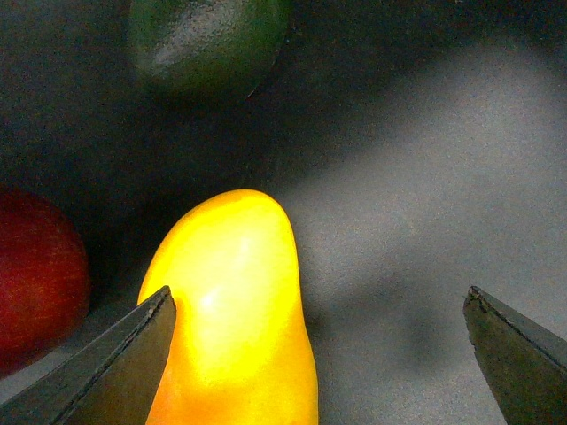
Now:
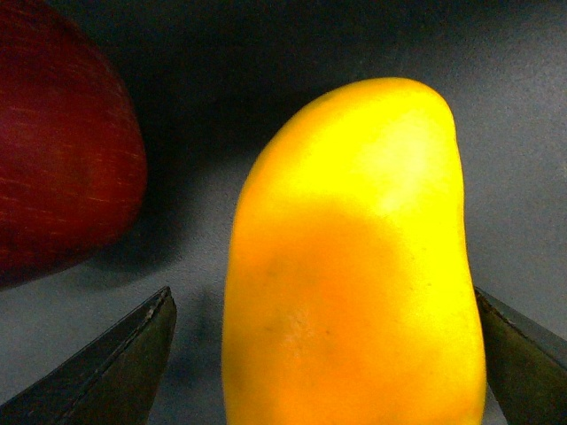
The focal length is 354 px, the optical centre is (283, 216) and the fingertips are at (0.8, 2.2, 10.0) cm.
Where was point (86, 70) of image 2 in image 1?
[29, 230]
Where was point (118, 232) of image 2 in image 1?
[70, 329]
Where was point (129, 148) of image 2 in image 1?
[67, 273]
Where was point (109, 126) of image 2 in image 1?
[47, 264]
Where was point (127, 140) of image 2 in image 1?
[64, 268]
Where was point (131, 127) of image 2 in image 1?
[68, 256]
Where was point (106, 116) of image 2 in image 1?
[45, 258]
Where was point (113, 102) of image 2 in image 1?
[52, 244]
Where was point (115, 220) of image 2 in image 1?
[63, 325]
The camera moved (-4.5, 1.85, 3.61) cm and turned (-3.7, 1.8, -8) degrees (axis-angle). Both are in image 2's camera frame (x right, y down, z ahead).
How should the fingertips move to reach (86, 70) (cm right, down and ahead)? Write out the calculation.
Match in image 1: (29, 230)
Lens distortion: small
Without the rotation = (29, 230) rotated by (3.7, -1.8, 8) degrees = (13, 170)
Shift in y = 170 - 70 = 100 px
Pixels from centre = 170 - 216 = -46 px
Depth = (focal length * move down - pixels from centre * move ahead) / shift = (354 * 1.85 - (-46) * 3.61) / 100 = (654.9 - (-166.06)) / 100 = 820.96 / 100 = 8.2 cm
Right of the camera = (x - centre x) * depth / focal length = (86 - 283) * 8.2 / 354 = -4.6 cm
Down from the camera = (y - centre y) * depth / focal length = (70 - 216) * 8.2 / 354 = -3.4 cm
Offset = (right, down, depth) - fingertips = (-4.6, -3.4, 8.2) - (0.8, 2.2, 10.0) = (-5.4, -5.6, -1.8) cm
Would the fingertips close on that exact spot? no
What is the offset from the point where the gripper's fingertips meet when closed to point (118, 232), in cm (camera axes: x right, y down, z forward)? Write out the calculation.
Match in image 1: (70, 329)
Lens distortion: small
Without the rotation = (70, 329) rotated by (3.7, -1.8, 8) degrees = (46, 275)
Shift in x = 46 - 118 = -72 px
Pixels from centre = 46 - 283 = -237 px
Depth = (focal length * move right - pixels from centre * move ahead) / shift = (354 * (-4.5) - (-237) * 3.61) / (-72) = (-1593 - (-855.57)) / (-72) = -737.43 / (-72) = 10.2 cm
Right of the camera = (x - centre x) * depth / focal length = (118 - 283) * 10.2 / 354 = -4.8 cm
Down from the camera = (y - centre y) * depth / focal length = (232 - 216) * 10.2 / 354 = 0.5 cm
Offset = (right, down, depth) - fingertips = (-4.8, 0.5, 10.2) - (0.8, 2.2, 10.0) = (-5.6, -1.7, 0.2) cm
Would the fingertips close on that exact spot? no
